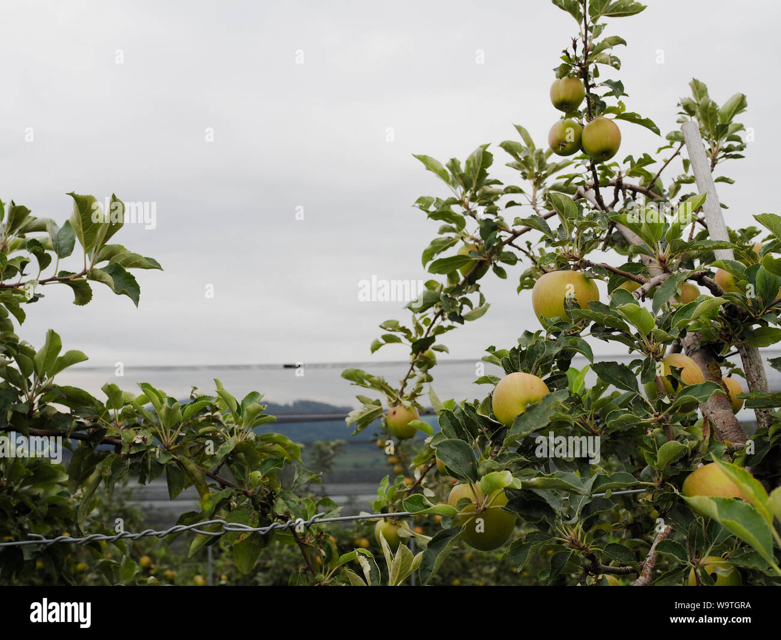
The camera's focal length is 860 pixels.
depth of the wooden support stake
In centimetres, please.
Answer: 107.3 cm.
Depth reading at the green leaf seen at (737, 520), in centimetres?
Answer: 58.5 cm.
Please verify whether the lens is less than 52 cm from the ripe apple seen at (560, 291).
Answer: No.
